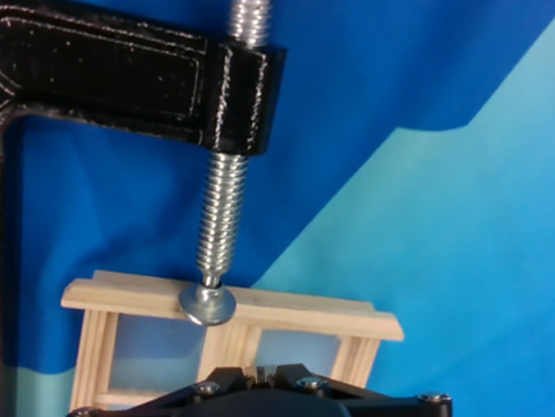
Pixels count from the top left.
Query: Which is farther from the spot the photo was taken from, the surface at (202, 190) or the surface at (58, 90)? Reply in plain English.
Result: Of the two, the surface at (202, 190) and the surface at (58, 90), the farther is the surface at (202, 190).
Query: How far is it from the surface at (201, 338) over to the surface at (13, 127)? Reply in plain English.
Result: The vector from the surface at (201, 338) to the surface at (13, 127) has a length of 0.123 metres.
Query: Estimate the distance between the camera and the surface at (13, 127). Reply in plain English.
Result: The picture puts the surface at (13, 127) at a depth of 0.222 metres.
